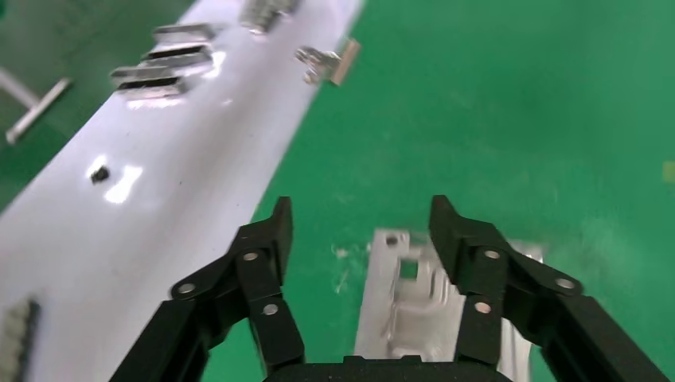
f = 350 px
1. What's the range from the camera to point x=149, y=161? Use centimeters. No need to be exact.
48cm
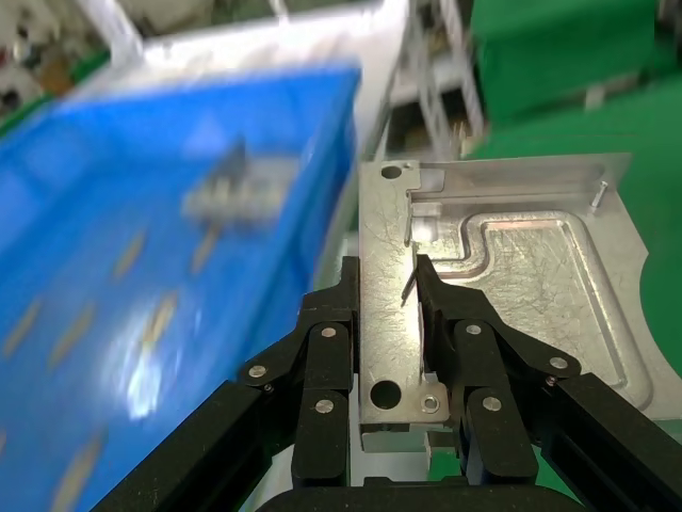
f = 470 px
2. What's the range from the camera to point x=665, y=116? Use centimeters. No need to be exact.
65cm
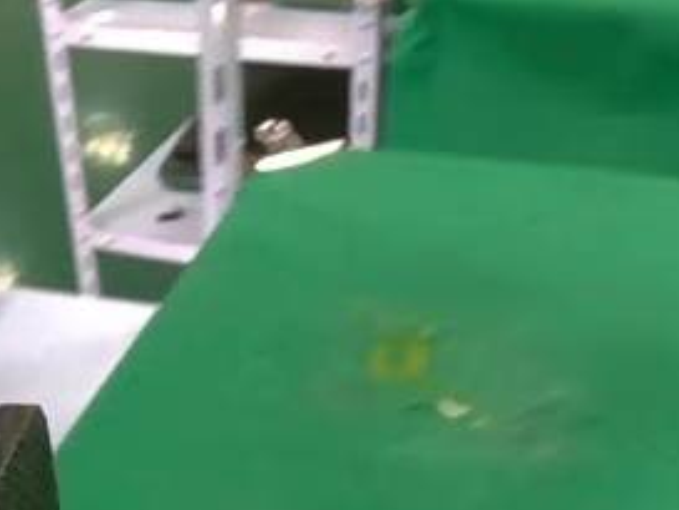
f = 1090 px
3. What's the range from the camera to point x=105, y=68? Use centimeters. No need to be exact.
322cm
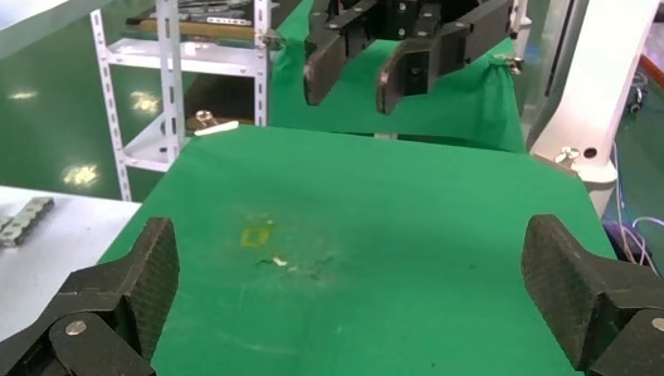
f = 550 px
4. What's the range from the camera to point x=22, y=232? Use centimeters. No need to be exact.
76cm
